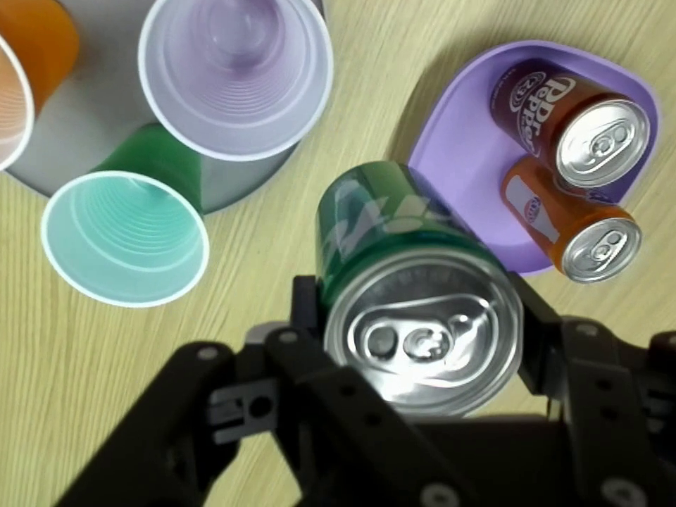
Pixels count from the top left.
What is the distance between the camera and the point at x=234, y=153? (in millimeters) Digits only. 281
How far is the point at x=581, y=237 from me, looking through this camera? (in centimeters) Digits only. 34.3
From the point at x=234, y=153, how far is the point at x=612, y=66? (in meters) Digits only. 0.286
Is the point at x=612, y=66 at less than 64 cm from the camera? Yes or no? yes
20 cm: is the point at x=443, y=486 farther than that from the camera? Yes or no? no
